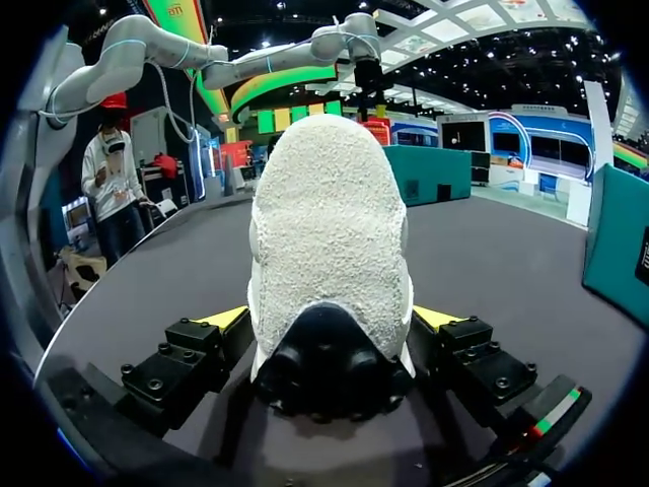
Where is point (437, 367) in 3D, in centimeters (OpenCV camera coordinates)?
(4.4, 5.3, 6.6)

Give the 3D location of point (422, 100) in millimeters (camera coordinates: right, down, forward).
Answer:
(3647, -5088, 6468)

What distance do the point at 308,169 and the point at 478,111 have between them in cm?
871.6

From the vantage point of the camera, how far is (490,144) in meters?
5.08

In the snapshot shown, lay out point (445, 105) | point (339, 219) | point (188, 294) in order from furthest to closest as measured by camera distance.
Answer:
point (445, 105) → point (188, 294) → point (339, 219)

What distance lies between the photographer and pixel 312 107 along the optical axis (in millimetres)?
6832

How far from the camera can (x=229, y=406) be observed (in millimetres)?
80

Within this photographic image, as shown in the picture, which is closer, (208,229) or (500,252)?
(500,252)

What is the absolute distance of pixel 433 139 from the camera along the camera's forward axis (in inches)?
264.72

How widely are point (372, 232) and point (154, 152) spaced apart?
5224mm

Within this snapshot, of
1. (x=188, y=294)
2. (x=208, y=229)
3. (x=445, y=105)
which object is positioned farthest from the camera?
(x=445, y=105)

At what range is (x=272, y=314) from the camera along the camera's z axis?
69 millimetres

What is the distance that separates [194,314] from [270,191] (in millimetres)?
159

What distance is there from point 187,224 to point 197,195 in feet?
20.25

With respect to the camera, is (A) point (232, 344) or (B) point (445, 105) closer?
(A) point (232, 344)

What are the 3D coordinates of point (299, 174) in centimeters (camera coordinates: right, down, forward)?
(-1.0, -2.1, 7.4)

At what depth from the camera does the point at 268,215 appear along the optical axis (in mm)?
76

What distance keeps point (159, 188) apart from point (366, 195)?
2402 mm

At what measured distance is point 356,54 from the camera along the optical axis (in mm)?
448

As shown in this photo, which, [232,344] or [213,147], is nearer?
[232,344]

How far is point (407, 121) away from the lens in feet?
22.46

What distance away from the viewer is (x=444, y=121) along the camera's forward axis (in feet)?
21.33

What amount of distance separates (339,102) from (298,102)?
4.844 ft
